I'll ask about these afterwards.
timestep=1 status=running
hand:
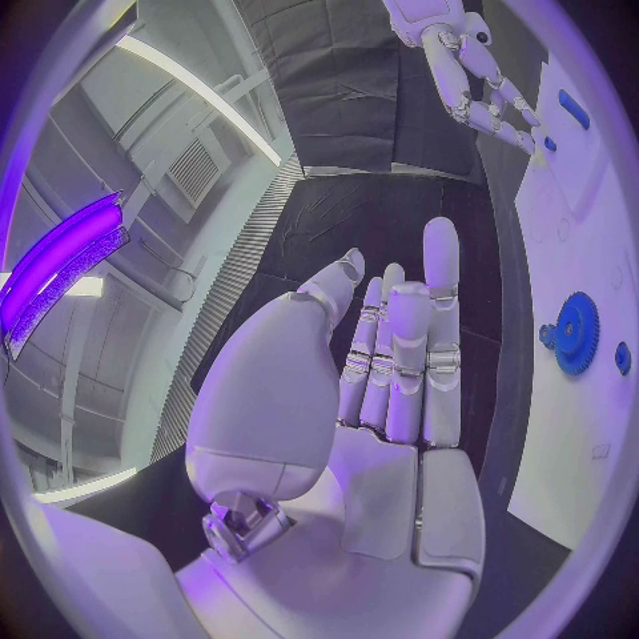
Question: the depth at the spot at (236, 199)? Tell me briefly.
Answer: About 144.9 centimeters.

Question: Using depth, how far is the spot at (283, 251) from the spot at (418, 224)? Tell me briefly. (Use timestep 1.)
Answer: Roughly 68.6 centimeters in a straight line.

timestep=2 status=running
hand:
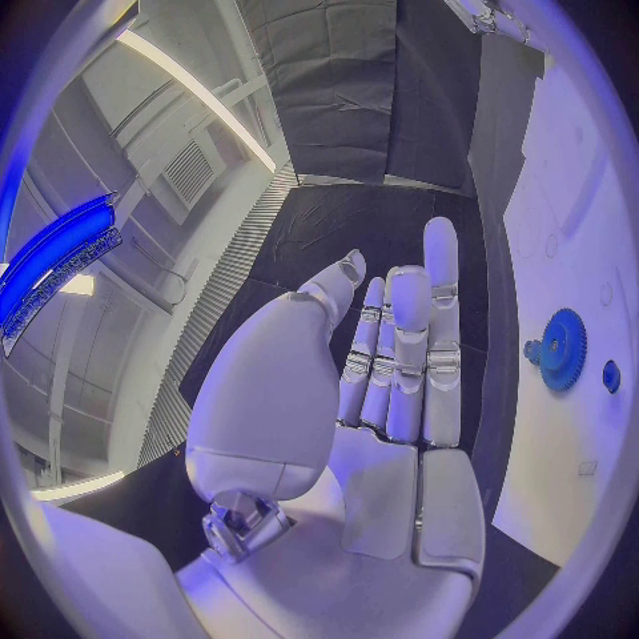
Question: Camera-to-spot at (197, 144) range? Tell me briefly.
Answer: Maybe 114.1 centimeters.

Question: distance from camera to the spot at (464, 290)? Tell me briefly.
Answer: I'd say 60.7 centimeters.

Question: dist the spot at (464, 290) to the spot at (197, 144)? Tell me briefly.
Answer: My estimate is 221.3 centimeters.

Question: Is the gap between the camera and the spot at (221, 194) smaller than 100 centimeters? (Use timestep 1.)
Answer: No

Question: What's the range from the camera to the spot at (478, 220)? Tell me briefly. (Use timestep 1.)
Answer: Maybe 60.9 centimeters.

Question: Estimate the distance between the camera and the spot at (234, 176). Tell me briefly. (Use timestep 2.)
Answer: Approximately 152.6 centimeters.

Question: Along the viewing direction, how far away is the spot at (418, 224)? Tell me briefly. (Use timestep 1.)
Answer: Maybe 70.5 centimeters.

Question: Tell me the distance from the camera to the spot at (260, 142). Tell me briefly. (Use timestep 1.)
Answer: Around 119.6 centimeters.

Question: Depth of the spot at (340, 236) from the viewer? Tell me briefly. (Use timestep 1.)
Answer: Looks like 83.2 centimeters.

